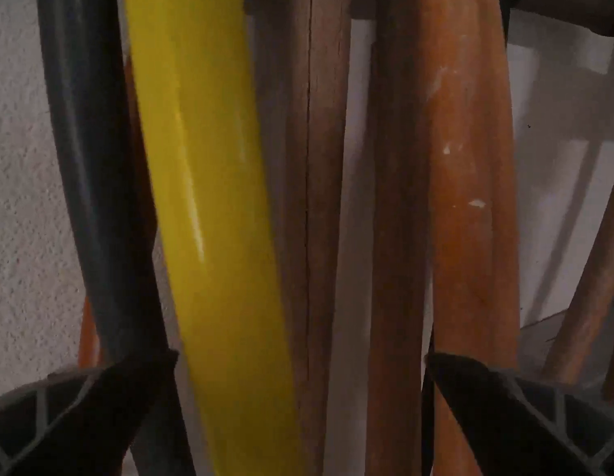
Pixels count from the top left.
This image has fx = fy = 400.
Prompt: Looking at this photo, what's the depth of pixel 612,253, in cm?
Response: ~28.9 cm

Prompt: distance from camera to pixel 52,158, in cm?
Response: ~20.9 cm

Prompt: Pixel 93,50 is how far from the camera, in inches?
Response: ~5.3 in

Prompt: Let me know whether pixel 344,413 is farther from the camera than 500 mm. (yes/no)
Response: no

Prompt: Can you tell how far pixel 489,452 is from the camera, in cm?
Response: ~8.2 cm

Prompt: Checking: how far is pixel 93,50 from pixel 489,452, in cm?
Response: ~17.3 cm

